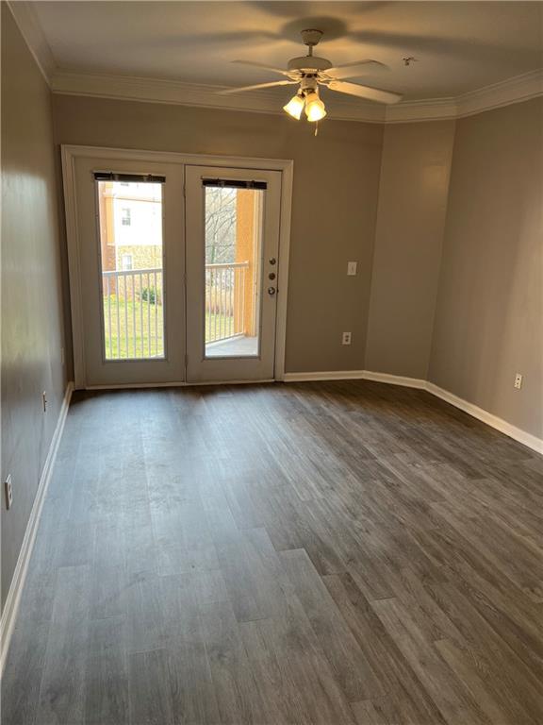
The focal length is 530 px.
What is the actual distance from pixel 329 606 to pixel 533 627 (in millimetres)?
783

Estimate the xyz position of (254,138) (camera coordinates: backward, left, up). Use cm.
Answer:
(-449, 15, 189)

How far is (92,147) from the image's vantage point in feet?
13.6

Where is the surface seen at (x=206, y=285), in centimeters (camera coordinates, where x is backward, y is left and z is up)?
(-470, 57, 68)

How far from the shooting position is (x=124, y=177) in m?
4.29

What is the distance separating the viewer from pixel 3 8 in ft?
7.60

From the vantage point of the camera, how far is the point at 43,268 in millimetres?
3291

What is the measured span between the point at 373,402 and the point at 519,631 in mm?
2644

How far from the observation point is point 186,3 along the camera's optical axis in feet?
8.46

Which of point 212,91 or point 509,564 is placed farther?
point 212,91

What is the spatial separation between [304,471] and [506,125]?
2939 millimetres

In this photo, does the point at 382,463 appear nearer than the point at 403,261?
Yes

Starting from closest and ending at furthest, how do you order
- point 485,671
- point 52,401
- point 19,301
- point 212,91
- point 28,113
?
point 485,671 < point 19,301 < point 28,113 < point 52,401 < point 212,91

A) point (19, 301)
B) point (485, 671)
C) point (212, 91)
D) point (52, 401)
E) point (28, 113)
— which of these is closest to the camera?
point (485, 671)

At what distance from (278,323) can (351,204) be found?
1.26 meters

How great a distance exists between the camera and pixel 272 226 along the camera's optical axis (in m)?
4.69

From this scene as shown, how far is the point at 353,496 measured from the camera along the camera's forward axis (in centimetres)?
299

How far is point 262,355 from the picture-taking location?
5000mm

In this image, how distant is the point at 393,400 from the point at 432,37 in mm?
2742

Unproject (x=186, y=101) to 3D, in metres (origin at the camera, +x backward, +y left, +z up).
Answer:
(-4.24, 0.68, 2.08)

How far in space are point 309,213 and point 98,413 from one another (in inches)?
97.6

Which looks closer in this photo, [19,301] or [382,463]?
[19,301]

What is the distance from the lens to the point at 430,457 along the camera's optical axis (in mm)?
3547
